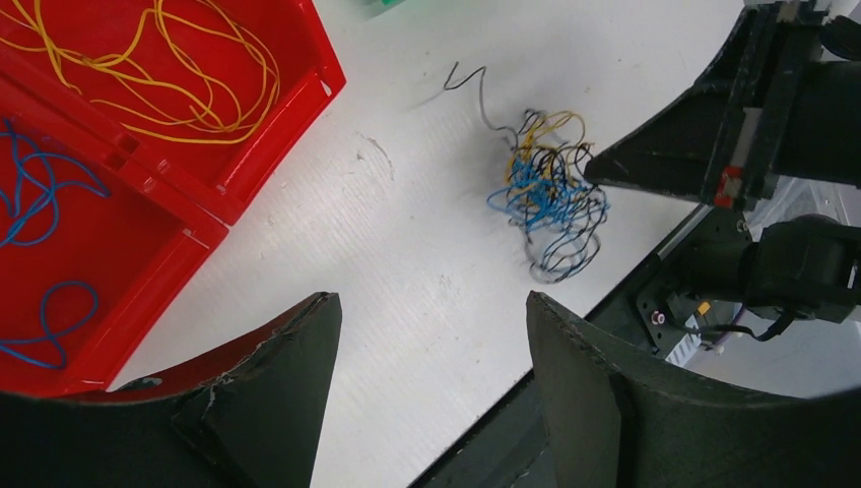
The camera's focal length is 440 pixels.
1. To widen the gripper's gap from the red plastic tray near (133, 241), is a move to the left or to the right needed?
Right.
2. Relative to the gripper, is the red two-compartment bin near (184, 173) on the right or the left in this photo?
Left.
